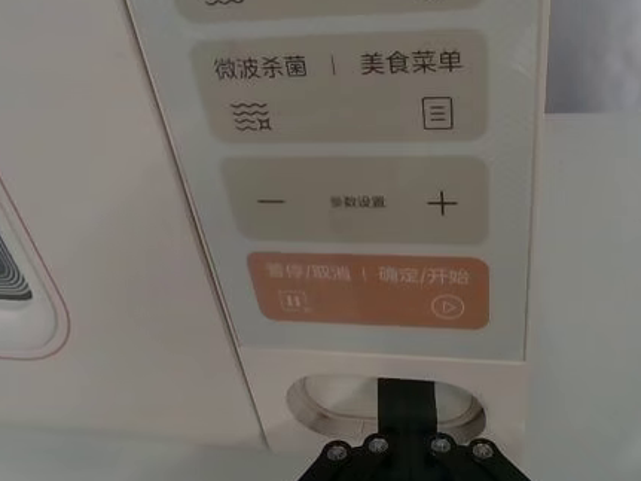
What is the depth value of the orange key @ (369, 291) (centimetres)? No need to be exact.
Relative to the camera, the orange key @ (369, 291) sits at a depth of 14 cm.
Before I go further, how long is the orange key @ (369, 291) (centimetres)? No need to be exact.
The maximum extent of the orange key @ (369, 291) is roughly 6 cm.
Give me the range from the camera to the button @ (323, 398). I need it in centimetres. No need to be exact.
The camera sees the button @ (323, 398) at a depth of 17 cm.
